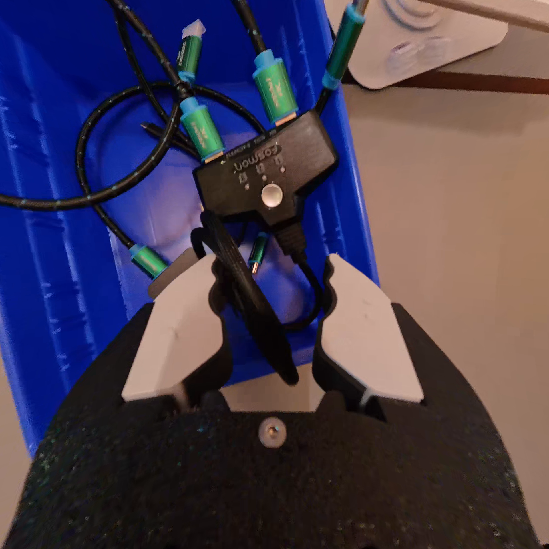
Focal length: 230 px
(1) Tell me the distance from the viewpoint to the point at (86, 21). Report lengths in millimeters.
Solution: 164
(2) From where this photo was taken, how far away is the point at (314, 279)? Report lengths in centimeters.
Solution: 19.1
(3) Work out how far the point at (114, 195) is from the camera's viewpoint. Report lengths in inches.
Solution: 5.3
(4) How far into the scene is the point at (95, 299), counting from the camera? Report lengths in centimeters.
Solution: 18.4
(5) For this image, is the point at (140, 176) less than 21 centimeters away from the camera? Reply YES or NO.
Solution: YES
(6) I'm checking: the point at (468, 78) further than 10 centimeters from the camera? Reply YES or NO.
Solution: YES
